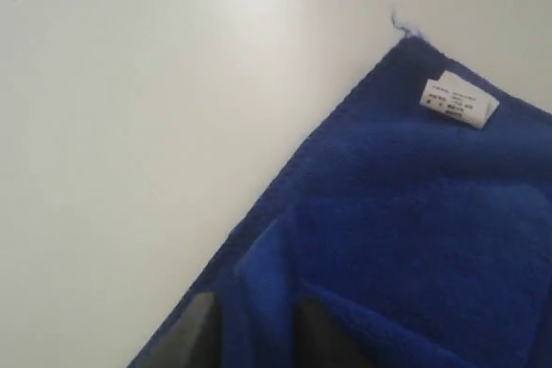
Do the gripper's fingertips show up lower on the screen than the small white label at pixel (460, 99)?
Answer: Yes.
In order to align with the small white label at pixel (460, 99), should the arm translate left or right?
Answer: For the small white label at pixel (460, 99), it's right.
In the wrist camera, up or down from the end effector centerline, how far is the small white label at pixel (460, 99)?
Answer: Target offset 4.8 cm up.
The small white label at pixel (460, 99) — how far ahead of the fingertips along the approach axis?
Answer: Around 8.0 cm to go.
